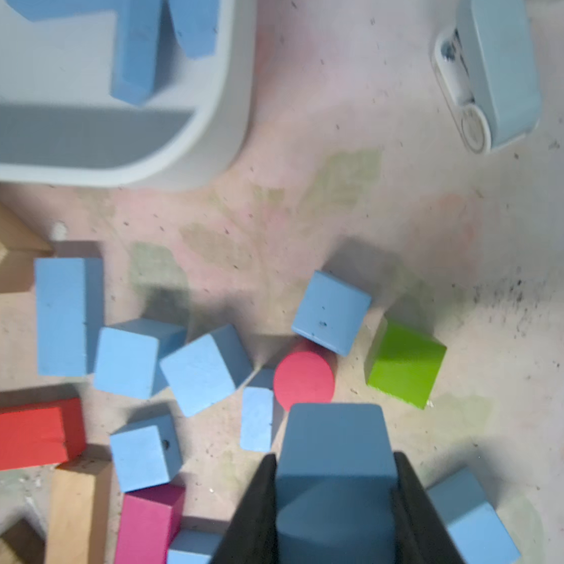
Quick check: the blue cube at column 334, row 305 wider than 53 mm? no
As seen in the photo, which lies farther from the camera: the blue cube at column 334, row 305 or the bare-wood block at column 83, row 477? bare-wood block
